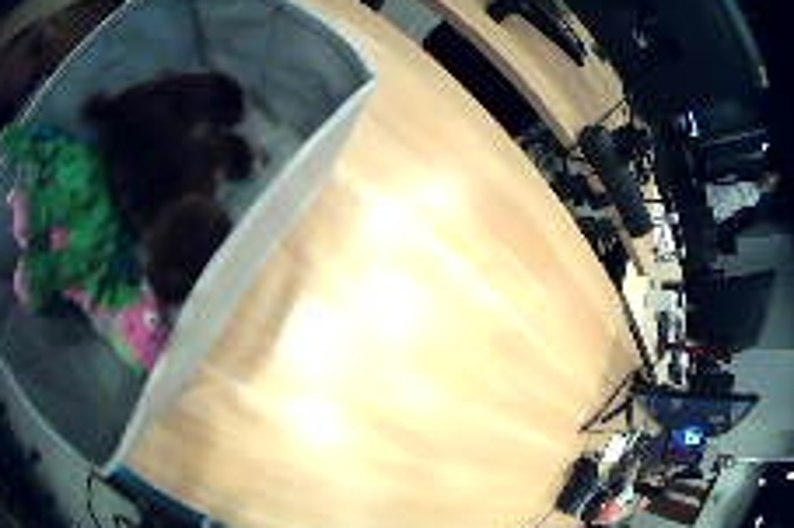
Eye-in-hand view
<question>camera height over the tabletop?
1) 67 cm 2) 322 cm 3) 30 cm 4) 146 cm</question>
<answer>3</answer>
